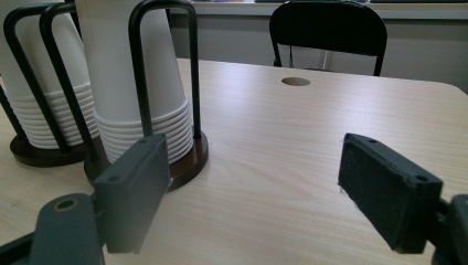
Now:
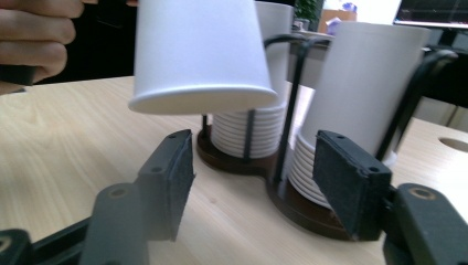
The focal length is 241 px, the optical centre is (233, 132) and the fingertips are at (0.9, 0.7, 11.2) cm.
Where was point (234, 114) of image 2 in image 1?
[24, 104]
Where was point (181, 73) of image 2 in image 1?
out of view
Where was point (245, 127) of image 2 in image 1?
[43, 115]
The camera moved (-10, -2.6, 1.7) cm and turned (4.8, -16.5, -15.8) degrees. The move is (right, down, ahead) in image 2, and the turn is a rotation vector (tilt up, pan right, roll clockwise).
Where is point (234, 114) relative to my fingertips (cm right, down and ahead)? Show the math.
Match in image 1: (24, 104)
Lens distortion: small
Without the rotation = (24, 104) rotated by (-4.8, 16.5, 15.8) degrees = (134, 90)
Disparity in x = 134 − 234 = -100 px
Pixels from centre = 134 − 233 = -99 px
Depth = (focal length × move right − pixels from centre × move ahead) ÷ disparity = (241 × (-10) − (-99) × 1.7) ÷ (-100) = (-2410 − (-168.3)) ÷ (-100) = -2241.7 ÷ (-100) = 22.4 cm
Right of the camera = (x − centre x) × depth ÷ focal length = (234 − 233) × 22.4 ÷ 241 = 0.1 cm
Down from the camera = (y − centre y) × depth ÷ focal length = (114 − 132) × 22.4 ÷ 241 = -1.7 cm
From the fingertips = (right, down, depth) − fingertips = (0.1, -1.7, 22.4) − (0.9, 0.7, 11.2) = (-0.8, -2.4, 11.2) cm
Is that point where the fingertips would close? no
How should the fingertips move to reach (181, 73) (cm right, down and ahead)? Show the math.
Match in image 1: out of view, so can't triangulate
Depth by eye ≈ 9.5 cm
Right of the camera = (x − centre x) × depth ÷ focal length = (181 − 233) × 9.5 ÷ 241 = -2.0 cm
Down from the camera = (y − centre y) × depth ÷ focal length = (73 − 132) × 9.5 ÷ 241 = -2.3 cm
From the fingertips = (right, down, depth) − fingertips = (-2.0, -2.3, 9.5) − (0.9, 0.7, 11.2) = (-2.9, -3.0, -1.7) cm
Is that point where the fingertips would close? no
